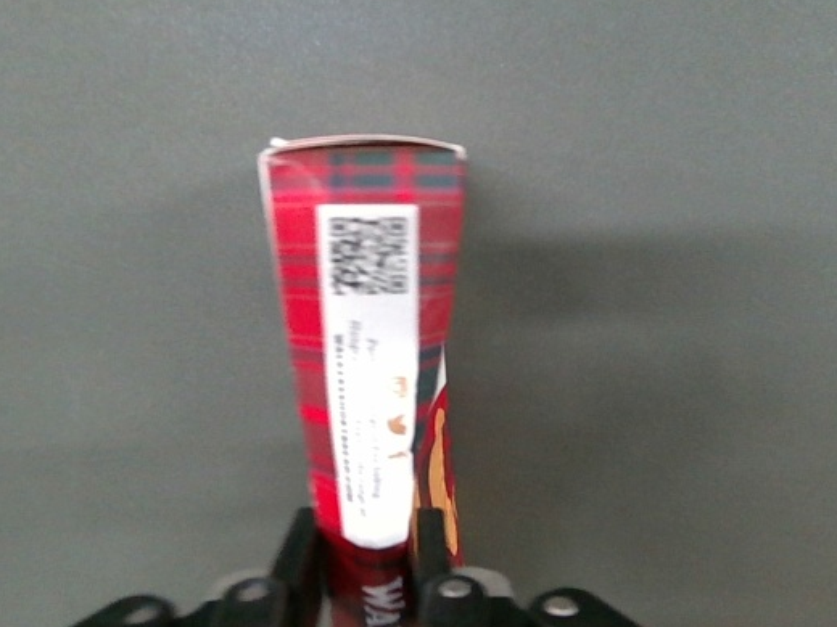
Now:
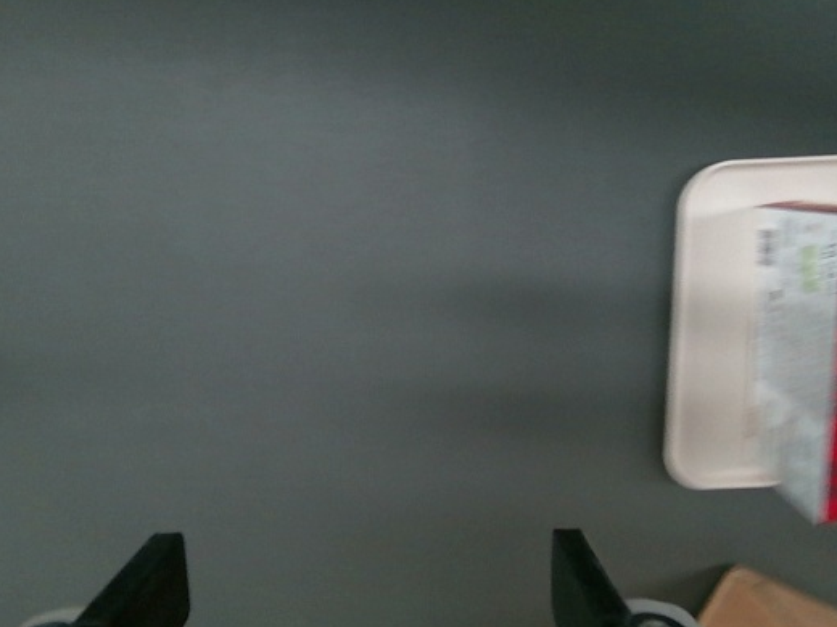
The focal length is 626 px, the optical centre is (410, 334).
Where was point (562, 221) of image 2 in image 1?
out of view
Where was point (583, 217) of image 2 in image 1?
out of view
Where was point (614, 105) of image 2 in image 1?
out of view
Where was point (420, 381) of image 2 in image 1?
[692, 273]
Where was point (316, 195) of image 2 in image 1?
out of view
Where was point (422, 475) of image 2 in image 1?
[689, 471]
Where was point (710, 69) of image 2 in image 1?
out of view
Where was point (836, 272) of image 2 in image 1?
out of view
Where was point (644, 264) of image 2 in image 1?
out of view
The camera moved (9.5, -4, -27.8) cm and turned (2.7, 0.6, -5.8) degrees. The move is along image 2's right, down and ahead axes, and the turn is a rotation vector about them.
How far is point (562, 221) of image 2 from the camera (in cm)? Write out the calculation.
Match in image 1: out of view, so can't triangulate
Depth by eye: about 47.7 cm
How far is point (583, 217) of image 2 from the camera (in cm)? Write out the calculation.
Match in image 1: out of view, so can't triangulate
Depth by eye: about 47.6 cm
